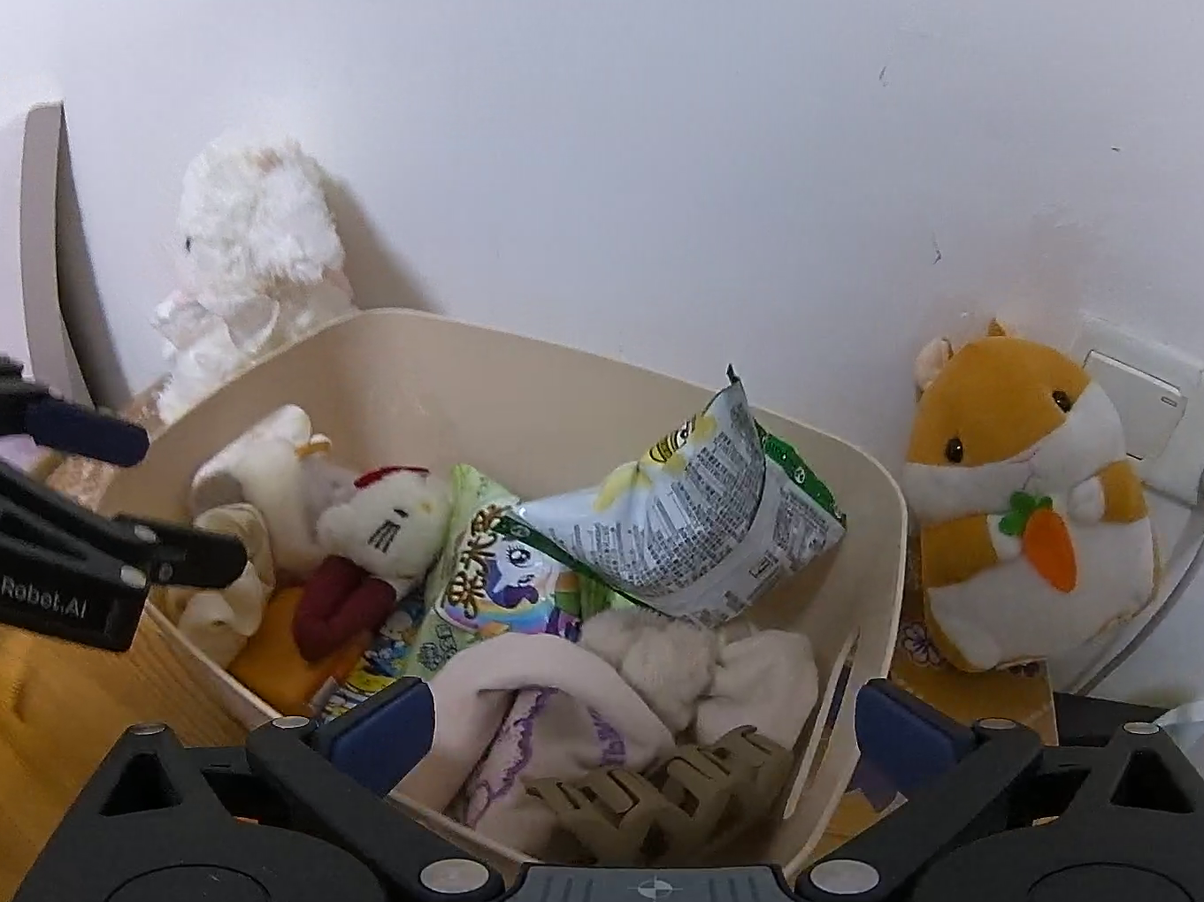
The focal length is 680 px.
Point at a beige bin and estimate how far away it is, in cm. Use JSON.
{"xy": [569, 371], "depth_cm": 29.3}
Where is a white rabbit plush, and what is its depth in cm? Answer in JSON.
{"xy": [250, 237], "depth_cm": 27.4}
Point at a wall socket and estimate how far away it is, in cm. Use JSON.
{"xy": [1190, 415], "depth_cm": 27.8}
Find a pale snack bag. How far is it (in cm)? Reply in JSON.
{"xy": [694, 520], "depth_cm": 20.6}
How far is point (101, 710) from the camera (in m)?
0.250
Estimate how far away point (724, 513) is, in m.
0.208
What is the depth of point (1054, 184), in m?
0.238
